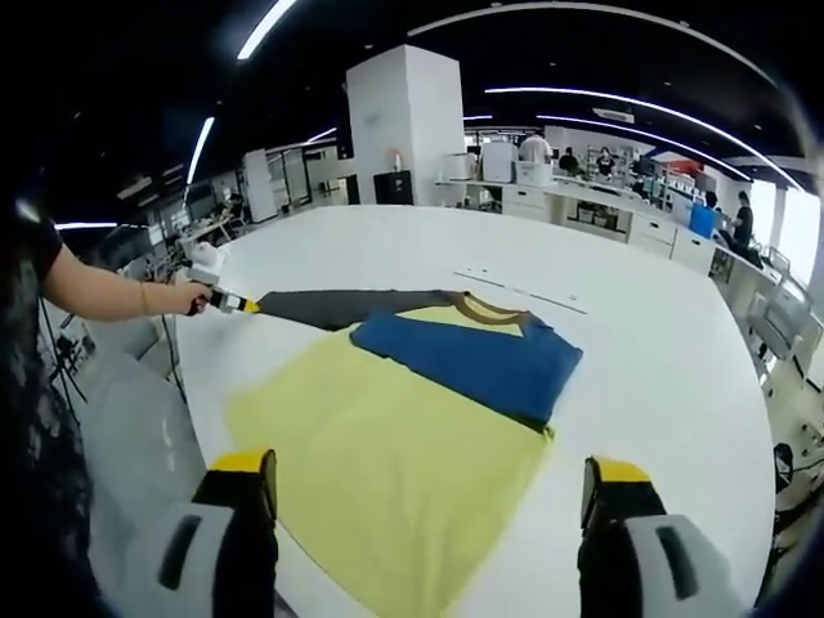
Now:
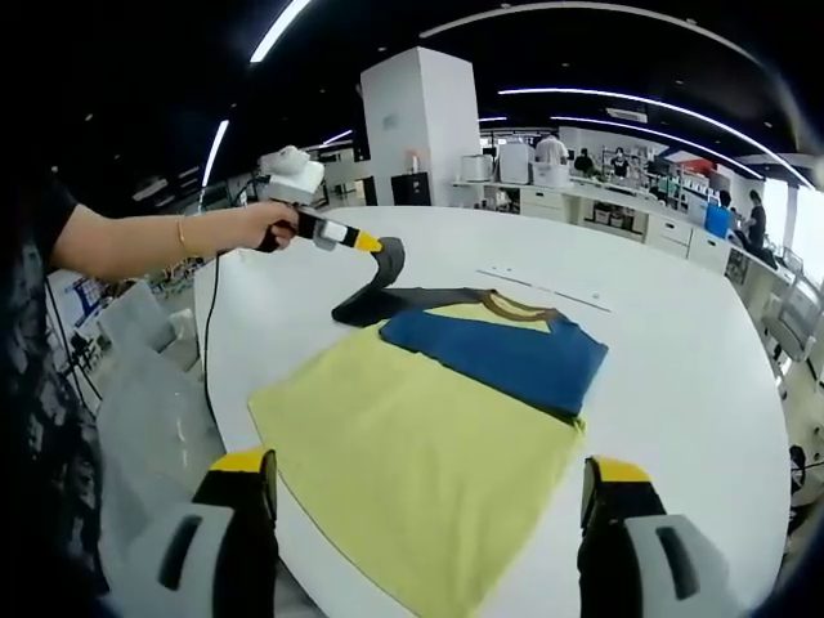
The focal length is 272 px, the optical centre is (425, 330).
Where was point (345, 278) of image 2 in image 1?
[320, 279]
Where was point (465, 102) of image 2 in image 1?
[450, 100]
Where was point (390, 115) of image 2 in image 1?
[375, 113]
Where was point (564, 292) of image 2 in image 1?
[540, 294]
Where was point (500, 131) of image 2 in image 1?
[485, 130]
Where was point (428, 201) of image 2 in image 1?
[410, 199]
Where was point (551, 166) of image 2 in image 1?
[535, 165]
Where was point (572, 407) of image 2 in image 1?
[541, 414]
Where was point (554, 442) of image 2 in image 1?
[522, 450]
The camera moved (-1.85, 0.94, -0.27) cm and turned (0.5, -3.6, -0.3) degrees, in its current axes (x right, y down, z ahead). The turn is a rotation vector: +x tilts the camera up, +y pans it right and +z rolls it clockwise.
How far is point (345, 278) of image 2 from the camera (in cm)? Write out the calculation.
Match in image 1: (320, 279)
Lens distortion: small
Corrected for the turn = (320, 279) rotated by (-0.5, 3.6, 0.3) degrees = (340, 282)
Shift in x = 340 - 345 = -5 px, too small to triangulate
Depth by eye ~ 62.6 cm
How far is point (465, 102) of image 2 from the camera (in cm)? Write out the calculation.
Match in image 1: (450, 100)
Lens distortion: too large to triangulate
Depth by eye ~ 224.2 cm
